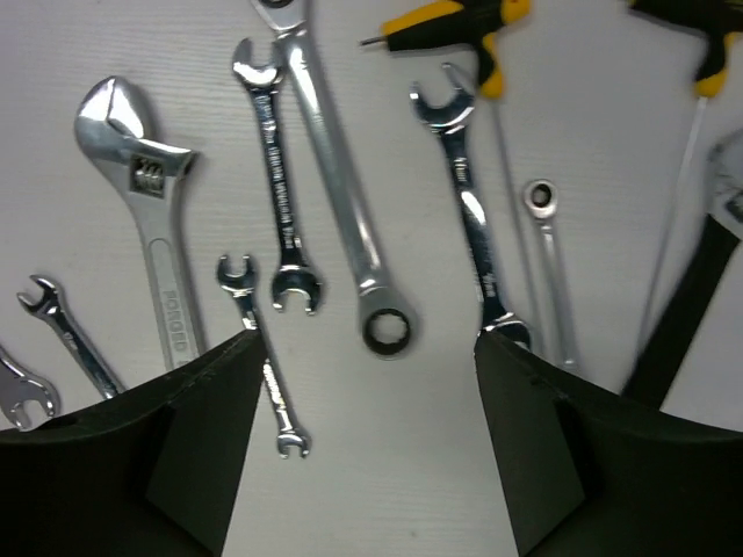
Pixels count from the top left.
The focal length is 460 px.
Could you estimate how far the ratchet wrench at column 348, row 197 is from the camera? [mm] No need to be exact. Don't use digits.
two hundred fifty-nine millimetres

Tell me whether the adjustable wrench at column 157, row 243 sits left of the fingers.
yes

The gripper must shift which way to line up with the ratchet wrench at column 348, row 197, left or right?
left

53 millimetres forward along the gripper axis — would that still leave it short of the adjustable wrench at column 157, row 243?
yes

